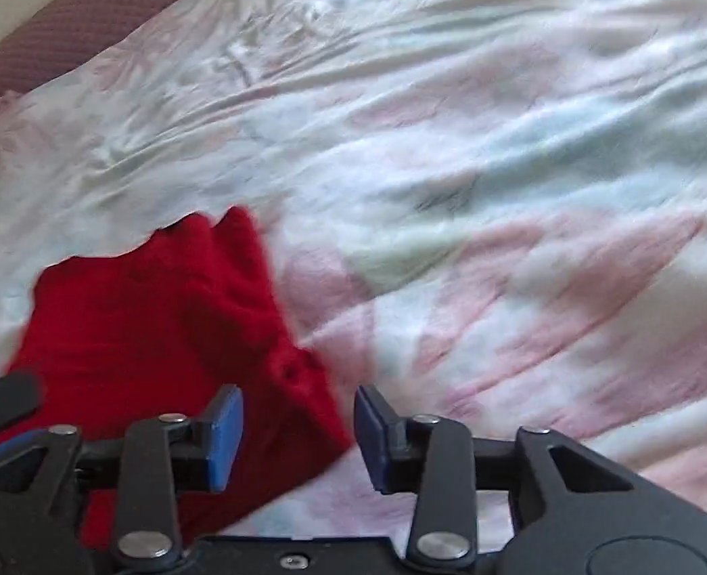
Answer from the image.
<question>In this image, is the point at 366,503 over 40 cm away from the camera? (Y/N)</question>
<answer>N</answer>
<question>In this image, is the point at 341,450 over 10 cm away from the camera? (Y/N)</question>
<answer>Y</answer>
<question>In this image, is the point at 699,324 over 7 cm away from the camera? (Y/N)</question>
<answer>Y</answer>
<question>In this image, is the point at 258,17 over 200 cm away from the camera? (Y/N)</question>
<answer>N</answer>
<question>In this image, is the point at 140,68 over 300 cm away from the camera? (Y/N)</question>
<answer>N</answer>
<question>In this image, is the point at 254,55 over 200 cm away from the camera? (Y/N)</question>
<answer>N</answer>
